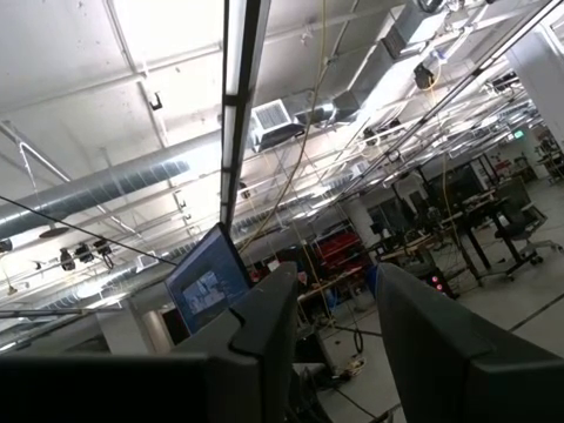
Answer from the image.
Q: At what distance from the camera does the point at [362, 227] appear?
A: 580.3 centimeters
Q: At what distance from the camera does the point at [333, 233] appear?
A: 581.8 centimeters
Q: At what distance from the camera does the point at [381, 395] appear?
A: 328.1 centimeters
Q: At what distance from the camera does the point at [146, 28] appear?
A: 267.5 centimeters
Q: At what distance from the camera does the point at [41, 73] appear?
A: 266.6 centimeters
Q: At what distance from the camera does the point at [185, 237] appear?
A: 588.6 centimeters
